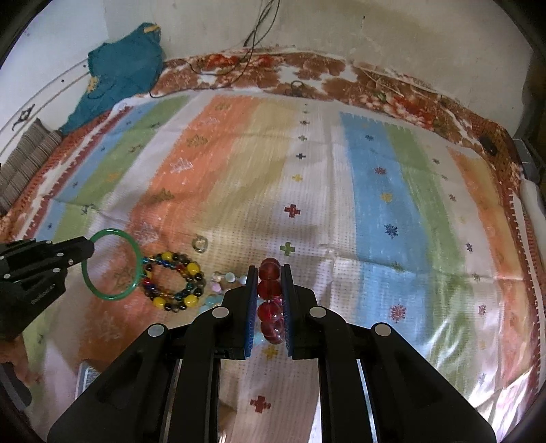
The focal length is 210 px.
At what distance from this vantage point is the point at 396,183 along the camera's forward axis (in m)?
0.30

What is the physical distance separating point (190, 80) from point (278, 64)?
0.967 feet

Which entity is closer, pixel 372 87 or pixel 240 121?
pixel 240 121

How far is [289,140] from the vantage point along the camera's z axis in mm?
344

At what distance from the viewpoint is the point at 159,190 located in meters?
0.28

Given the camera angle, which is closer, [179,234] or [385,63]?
[179,234]

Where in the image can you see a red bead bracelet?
[269, 290]

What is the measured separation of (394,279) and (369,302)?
0.148 ft

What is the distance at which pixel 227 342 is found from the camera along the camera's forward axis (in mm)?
61

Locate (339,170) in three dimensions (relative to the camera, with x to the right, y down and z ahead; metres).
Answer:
(0.102, -0.080, 0.304)

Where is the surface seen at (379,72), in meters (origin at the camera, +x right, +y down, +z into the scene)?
(0.371, -0.522, 0.516)

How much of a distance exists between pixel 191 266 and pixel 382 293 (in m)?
0.21

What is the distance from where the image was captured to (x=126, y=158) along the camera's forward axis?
1.046 feet

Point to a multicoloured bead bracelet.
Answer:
(174, 286)

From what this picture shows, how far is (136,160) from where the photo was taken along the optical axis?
12.32 inches

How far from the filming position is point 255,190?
0.28 metres

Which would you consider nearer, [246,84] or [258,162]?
[258,162]

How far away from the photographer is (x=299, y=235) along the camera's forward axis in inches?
9.37

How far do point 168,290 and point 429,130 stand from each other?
2.301ft
